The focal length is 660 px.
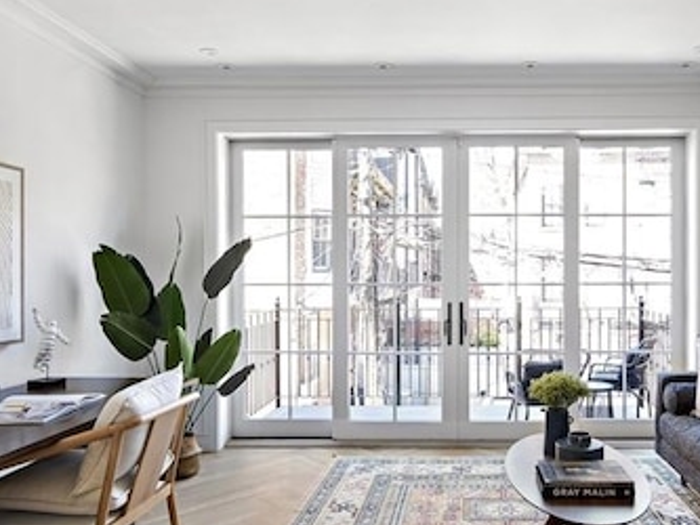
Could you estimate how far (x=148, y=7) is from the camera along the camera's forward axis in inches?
152

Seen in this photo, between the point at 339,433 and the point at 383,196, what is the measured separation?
1825mm

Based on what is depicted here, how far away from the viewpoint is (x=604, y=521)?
2124 millimetres

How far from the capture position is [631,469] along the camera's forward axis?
2519mm

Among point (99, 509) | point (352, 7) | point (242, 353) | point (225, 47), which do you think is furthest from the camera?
point (242, 353)

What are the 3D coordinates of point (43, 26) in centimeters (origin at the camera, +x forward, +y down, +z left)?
(401, -125, 161)

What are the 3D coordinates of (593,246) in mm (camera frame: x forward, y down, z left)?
(4771, -121, -1832)

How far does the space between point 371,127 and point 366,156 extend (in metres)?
0.28

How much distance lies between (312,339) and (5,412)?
2.52 metres

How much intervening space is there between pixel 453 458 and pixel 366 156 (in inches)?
91.2

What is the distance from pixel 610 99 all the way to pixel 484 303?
1716 mm

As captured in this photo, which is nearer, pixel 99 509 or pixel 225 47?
pixel 99 509

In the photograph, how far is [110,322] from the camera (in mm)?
4128

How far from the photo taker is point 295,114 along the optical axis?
196 inches

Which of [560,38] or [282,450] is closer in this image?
[560,38]

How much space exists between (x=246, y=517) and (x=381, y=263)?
86.0 inches

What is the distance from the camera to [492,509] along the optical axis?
333 cm

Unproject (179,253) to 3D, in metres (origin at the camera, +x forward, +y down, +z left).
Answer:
(5.08, -0.05, 1.20)

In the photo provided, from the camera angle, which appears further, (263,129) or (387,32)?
(263,129)

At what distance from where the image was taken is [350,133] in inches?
195

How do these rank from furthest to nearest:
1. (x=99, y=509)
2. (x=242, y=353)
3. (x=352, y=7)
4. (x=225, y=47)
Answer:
(x=242, y=353)
(x=225, y=47)
(x=352, y=7)
(x=99, y=509)

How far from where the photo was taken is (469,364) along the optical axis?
4859 millimetres

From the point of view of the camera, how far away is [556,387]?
2.76m
